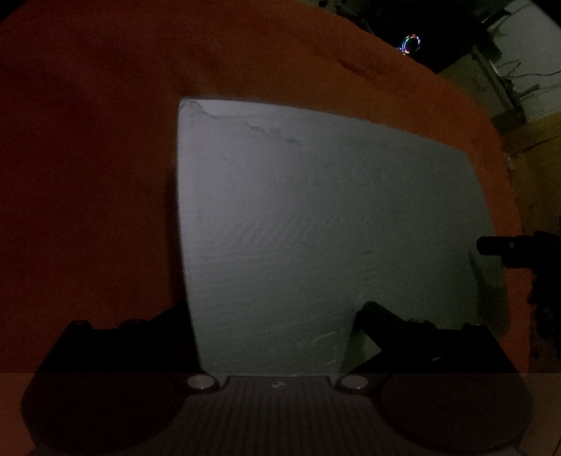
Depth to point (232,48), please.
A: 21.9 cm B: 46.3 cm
A
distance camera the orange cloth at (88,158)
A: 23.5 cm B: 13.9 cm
B
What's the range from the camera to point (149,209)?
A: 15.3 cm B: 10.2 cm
A
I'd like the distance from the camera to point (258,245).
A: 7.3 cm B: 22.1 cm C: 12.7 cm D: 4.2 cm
C
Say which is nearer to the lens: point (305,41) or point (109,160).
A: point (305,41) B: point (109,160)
B
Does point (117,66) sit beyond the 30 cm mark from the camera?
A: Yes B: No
B
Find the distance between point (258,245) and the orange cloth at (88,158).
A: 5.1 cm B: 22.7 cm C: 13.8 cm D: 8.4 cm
C
